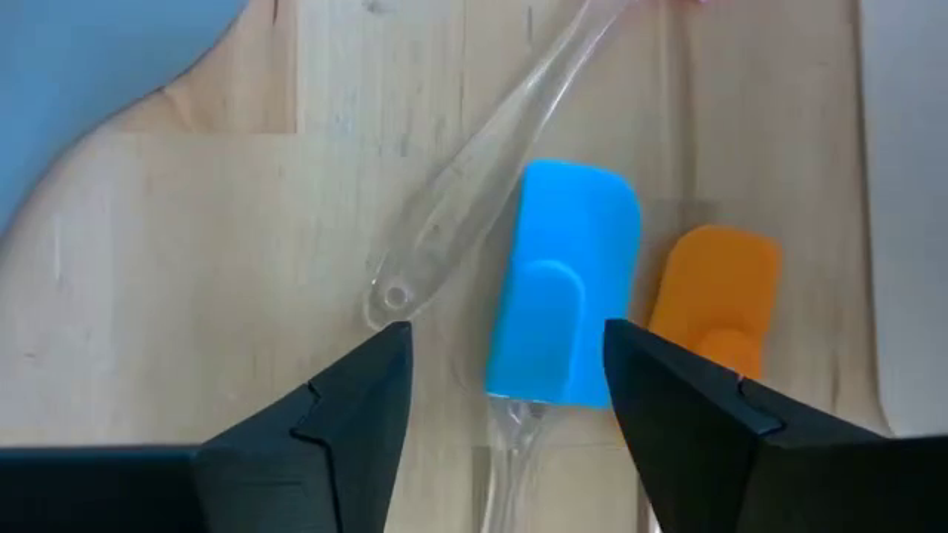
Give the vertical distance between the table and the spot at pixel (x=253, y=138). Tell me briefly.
It's 0.000 meters up.
